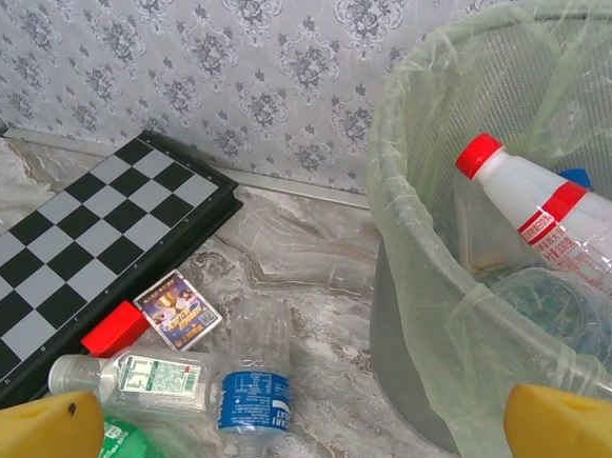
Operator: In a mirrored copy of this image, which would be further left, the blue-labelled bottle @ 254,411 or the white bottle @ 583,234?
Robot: the white bottle
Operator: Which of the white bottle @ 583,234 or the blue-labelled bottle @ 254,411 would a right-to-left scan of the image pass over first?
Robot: the white bottle
